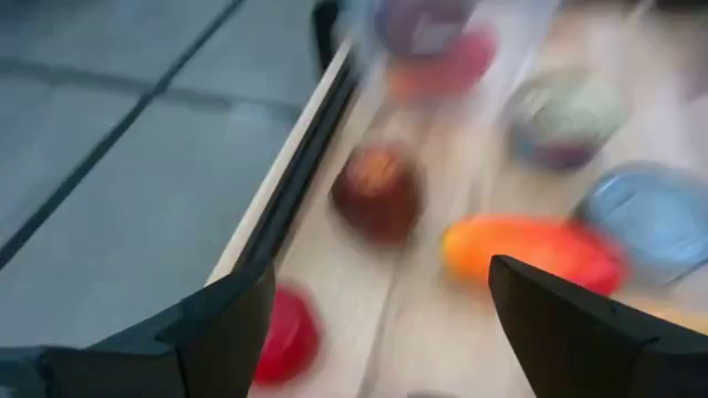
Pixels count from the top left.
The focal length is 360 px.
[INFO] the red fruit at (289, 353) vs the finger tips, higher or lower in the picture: lower
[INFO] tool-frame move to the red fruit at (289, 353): 0.050 metres left, 0.099 metres down and 0.070 metres forward
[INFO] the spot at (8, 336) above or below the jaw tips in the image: below
